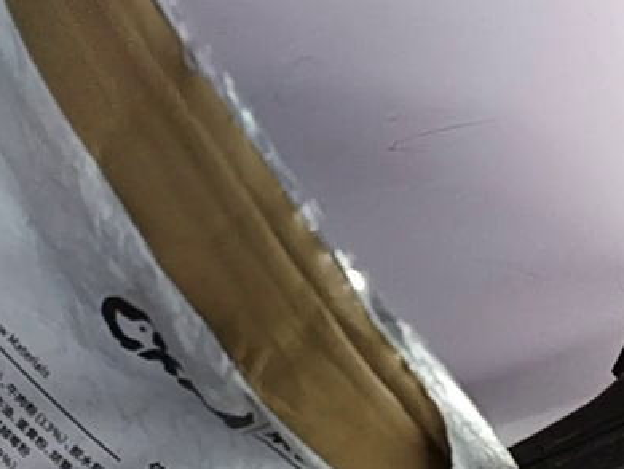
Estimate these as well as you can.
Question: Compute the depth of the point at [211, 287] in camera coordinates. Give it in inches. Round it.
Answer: 4 inches

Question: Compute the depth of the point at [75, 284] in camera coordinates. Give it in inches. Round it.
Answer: 4 inches

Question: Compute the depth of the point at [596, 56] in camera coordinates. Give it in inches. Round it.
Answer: 19 inches

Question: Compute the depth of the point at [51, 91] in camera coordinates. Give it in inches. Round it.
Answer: 4 inches

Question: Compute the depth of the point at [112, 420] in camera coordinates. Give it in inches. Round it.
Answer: 4 inches

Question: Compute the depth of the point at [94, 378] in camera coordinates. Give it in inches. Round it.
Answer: 4 inches

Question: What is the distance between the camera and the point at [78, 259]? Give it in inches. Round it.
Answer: 4 inches

